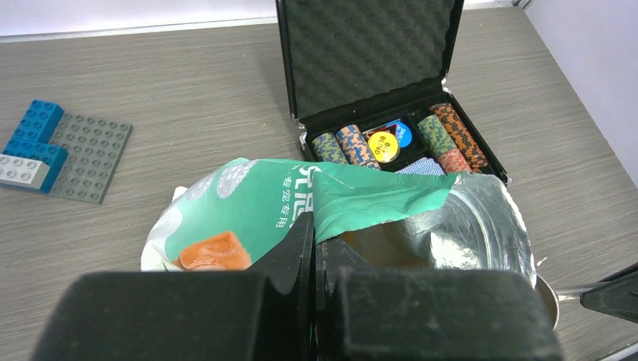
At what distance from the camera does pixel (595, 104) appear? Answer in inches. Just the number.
26.8

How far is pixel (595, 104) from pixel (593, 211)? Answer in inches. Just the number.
9.9

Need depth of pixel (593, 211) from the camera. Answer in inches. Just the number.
23.2

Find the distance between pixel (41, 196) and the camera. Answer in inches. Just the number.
17.2

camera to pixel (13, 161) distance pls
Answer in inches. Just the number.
15.9

